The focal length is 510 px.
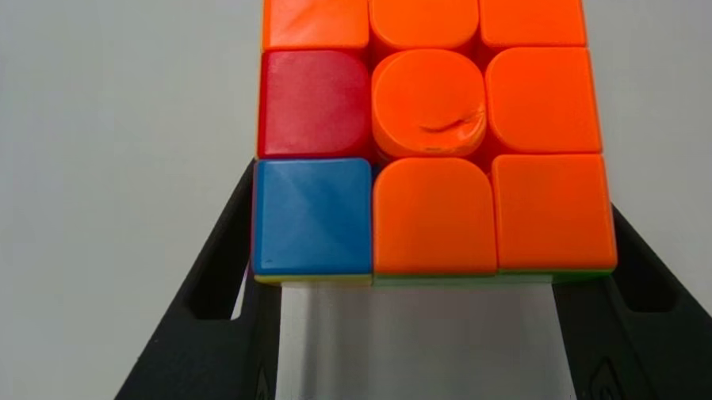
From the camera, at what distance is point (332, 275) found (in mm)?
85

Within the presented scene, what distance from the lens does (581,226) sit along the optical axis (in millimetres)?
84

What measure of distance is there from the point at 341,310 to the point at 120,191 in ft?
0.276

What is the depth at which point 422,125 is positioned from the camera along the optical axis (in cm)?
8.8

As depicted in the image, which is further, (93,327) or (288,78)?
(93,327)

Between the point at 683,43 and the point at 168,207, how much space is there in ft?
0.579

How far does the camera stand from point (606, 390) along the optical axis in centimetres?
8.6

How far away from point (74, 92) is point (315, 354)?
0.412ft

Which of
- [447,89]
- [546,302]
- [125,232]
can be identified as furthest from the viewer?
[125,232]

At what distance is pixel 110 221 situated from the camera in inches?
6.71

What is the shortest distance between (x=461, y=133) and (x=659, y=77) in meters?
0.110

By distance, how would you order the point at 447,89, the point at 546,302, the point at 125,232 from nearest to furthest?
the point at 447,89
the point at 546,302
the point at 125,232

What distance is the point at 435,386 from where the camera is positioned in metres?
0.147

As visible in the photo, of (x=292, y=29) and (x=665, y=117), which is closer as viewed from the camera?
(x=292, y=29)

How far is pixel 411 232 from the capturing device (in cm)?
8.4

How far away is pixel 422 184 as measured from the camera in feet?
0.281

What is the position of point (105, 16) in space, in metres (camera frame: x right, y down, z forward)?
(-0.093, -0.068, 0.189)

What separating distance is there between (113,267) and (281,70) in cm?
10.8

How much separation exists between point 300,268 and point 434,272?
0.071ft

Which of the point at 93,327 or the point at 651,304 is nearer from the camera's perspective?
the point at 651,304

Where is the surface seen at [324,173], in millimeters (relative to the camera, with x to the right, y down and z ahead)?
(-5, -5, 88)

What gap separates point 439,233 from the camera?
0.084 metres

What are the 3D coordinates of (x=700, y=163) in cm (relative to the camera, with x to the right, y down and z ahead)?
(10.5, -1.1, 15.1)
